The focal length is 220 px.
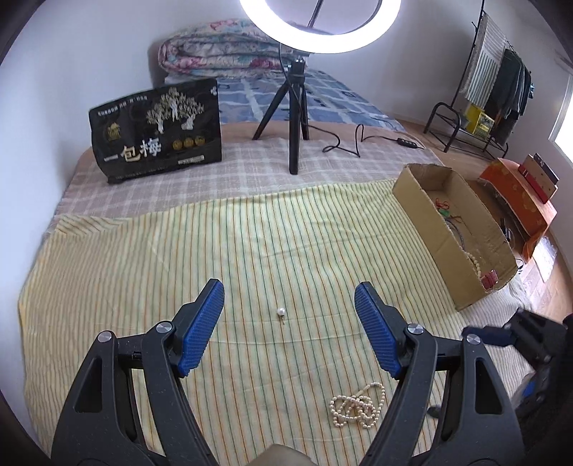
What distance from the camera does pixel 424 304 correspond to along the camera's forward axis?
0.238 metres

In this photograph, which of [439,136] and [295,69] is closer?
[295,69]

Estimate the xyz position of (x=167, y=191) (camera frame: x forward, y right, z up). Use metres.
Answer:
(0.310, -0.190, 0.055)

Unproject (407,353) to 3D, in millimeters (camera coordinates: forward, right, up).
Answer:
(63, 44, -47)

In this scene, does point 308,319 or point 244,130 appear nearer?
point 308,319

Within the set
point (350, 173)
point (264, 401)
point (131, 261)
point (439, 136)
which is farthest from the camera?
point (439, 136)

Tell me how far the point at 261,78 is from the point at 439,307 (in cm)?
109.9

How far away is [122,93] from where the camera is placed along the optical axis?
48.7 centimetres

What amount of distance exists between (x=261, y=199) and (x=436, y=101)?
234.0 cm

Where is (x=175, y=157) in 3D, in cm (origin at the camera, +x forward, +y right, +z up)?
(33.0, -19.0, 11.7)

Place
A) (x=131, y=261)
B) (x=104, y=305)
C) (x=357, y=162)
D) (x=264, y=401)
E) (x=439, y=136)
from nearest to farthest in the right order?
(x=264, y=401)
(x=104, y=305)
(x=131, y=261)
(x=357, y=162)
(x=439, y=136)

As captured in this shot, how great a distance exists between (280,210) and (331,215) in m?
0.074

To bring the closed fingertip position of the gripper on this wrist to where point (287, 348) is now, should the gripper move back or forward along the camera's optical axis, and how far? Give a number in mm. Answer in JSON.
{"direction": "forward", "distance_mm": 65}

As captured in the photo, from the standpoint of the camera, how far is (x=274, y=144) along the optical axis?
431mm

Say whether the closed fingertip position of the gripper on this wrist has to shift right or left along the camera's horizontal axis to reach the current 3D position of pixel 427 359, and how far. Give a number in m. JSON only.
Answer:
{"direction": "right", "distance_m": 0.048}

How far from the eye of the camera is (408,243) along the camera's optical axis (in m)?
0.301

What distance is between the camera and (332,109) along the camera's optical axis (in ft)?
2.247

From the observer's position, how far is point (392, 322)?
0.253 feet

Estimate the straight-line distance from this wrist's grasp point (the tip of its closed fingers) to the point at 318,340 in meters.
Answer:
0.115

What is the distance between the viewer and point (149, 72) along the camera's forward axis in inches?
26.27

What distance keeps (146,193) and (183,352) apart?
323mm

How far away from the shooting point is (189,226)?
0.273m

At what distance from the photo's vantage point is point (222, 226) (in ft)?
0.920

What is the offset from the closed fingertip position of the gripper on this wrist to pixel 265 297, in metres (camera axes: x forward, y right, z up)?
(0.099, -0.023, -0.042)

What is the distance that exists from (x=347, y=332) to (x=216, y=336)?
136 mm

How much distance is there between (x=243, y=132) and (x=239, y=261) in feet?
1.081

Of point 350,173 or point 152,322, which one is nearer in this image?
point 152,322
